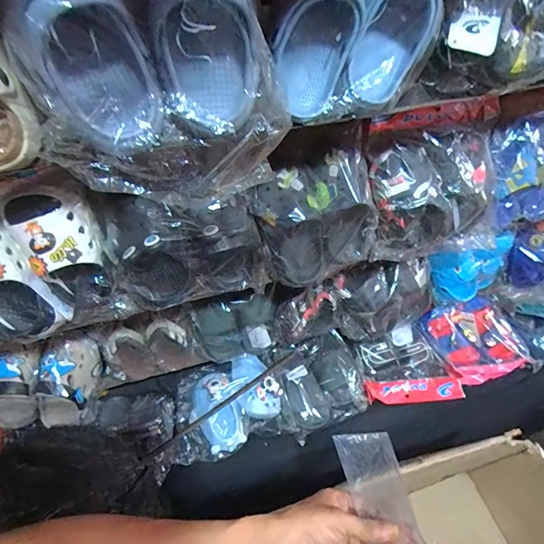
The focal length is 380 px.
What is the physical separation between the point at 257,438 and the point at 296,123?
1.889 feet

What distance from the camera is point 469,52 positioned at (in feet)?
1.233

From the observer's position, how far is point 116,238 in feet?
1.500

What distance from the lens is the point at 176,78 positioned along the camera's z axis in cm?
32.4

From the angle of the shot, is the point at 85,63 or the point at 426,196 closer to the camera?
the point at 85,63

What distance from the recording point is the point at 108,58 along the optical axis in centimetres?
30.3

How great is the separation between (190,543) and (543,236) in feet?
2.675

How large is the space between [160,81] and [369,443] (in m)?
0.455

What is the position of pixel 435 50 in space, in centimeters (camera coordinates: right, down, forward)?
(16.4, -22.3, 37.8)

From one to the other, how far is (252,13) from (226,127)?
3.44 inches

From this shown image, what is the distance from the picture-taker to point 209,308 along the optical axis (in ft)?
2.143

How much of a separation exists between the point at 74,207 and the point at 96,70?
19.2 centimetres

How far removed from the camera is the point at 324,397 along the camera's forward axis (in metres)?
0.740

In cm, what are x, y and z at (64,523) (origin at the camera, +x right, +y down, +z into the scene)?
(-19.2, 23.3, 35.2)

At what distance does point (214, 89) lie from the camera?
0.347m

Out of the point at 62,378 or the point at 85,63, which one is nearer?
the point at 85,63

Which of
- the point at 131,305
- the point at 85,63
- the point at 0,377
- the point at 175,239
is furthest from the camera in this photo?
the point at 0,377

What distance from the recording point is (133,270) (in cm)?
46.4

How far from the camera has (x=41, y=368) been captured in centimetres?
63.0

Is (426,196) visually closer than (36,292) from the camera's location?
No

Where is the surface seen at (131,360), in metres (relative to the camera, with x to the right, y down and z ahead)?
(-0.268, 0.168, 0.722)

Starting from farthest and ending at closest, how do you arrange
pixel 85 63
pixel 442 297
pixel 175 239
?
pixel 442 297
pixel 175 239
pixel 85 63

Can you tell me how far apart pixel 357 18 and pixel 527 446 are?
71.2 centimetres
